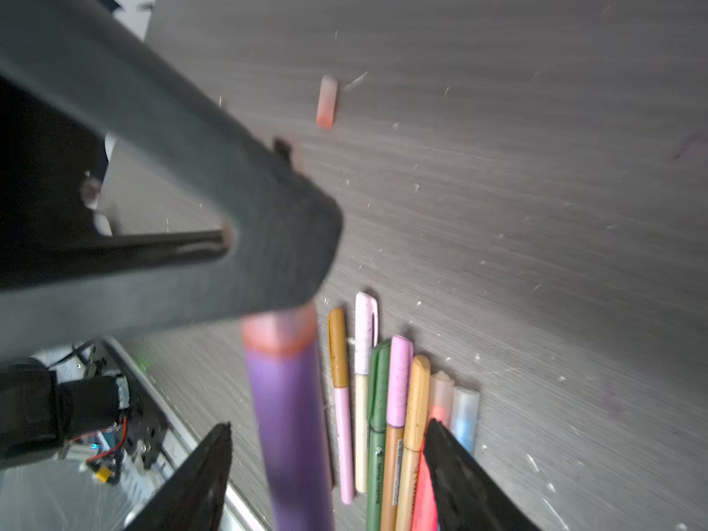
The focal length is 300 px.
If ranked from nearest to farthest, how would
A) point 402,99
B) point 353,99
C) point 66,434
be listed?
1. point 402,99
2. point 353,99
3. point 66,434

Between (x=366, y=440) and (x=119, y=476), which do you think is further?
(x=119, y=476)

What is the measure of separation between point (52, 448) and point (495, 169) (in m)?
0.47

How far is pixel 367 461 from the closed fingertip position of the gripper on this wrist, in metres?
0.15

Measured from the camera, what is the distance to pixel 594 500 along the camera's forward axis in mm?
171

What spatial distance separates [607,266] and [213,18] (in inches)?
19.12

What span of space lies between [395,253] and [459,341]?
0.07 metres

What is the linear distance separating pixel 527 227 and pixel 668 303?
7.5 centimetres

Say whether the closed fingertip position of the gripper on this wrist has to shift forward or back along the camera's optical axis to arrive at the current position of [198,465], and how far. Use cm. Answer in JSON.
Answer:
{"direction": "back", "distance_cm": 2.4}

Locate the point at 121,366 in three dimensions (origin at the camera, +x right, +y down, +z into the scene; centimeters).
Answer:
(-31.2, 12.6, 37.4)

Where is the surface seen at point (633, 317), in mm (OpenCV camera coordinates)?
(151, 27, 173)

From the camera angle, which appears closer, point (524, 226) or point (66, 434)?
point (524, 226)

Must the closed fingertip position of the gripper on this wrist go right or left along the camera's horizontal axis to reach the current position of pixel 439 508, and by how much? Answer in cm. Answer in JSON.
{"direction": "right", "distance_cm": 3.2}

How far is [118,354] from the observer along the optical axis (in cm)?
38.9

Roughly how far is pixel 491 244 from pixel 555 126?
78 millimetres

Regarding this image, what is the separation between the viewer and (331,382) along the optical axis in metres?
0.24

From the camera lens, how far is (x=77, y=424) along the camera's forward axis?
304mm

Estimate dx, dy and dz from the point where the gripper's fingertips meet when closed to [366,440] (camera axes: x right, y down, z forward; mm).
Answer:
(17, 70, 126)

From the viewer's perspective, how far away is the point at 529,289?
195 mm

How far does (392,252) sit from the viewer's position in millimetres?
236

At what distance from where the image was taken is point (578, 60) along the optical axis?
19.7 cm

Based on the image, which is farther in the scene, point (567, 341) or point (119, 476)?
point (119, 476)

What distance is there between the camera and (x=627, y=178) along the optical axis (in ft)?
0.59

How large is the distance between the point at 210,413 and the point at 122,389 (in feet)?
0.47

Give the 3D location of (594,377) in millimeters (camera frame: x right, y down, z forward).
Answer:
(134, 59, 177)

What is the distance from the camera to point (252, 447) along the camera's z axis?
275 millimetres

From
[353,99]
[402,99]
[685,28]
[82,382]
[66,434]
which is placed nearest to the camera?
[685,28]
